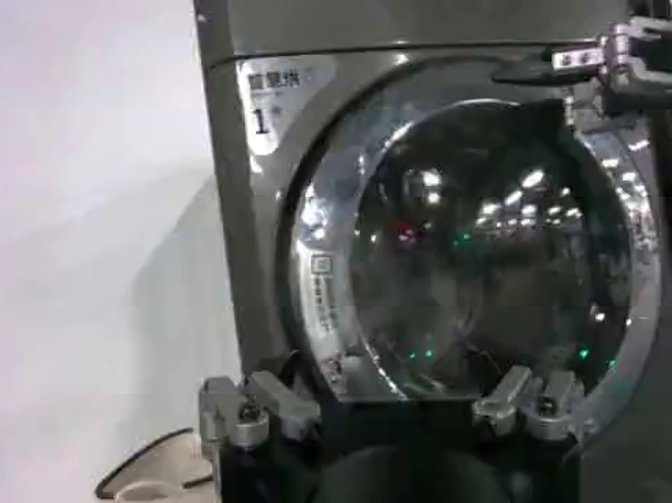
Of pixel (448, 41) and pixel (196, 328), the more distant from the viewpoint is pixel (196, 328).
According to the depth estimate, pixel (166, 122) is 1.39 m from the camera.
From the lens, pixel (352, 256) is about 0.54 m away.
